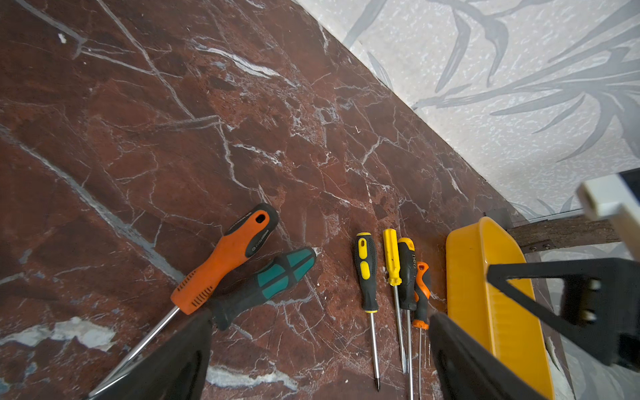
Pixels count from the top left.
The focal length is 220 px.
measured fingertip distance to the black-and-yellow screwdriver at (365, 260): 7 inches.
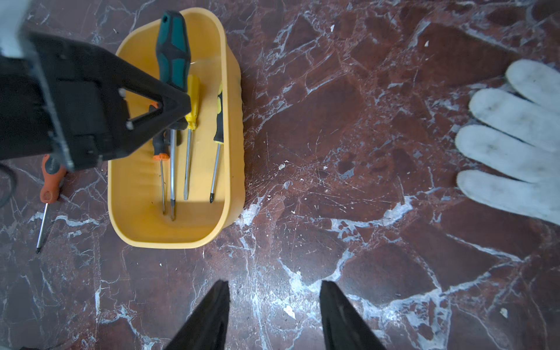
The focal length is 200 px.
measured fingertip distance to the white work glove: 8 inches.
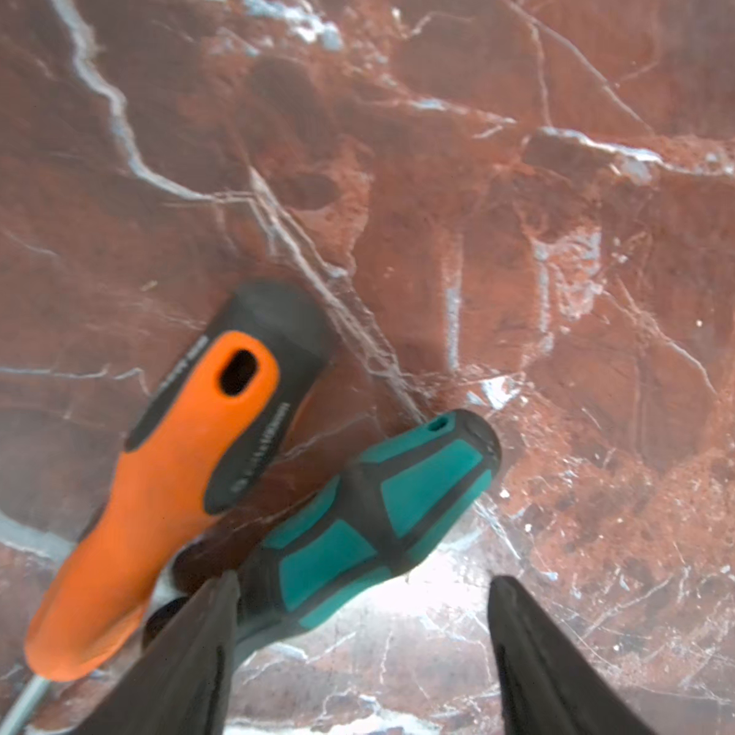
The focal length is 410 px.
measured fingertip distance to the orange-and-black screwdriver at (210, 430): 2 inches.
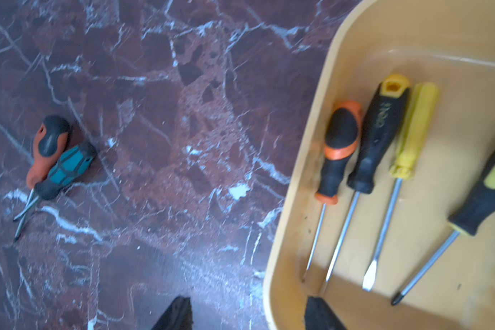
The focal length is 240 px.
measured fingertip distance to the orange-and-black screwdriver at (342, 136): 6 inches.
